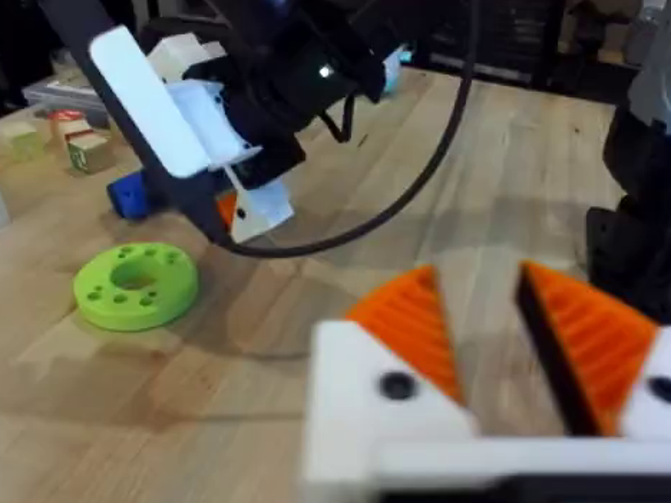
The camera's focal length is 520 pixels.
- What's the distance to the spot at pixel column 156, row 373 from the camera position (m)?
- It's about 0.35 metres away.
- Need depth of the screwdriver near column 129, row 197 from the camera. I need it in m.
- I'd estimate 0.48 metres.
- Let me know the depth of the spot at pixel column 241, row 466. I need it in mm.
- About 303 millimetres.
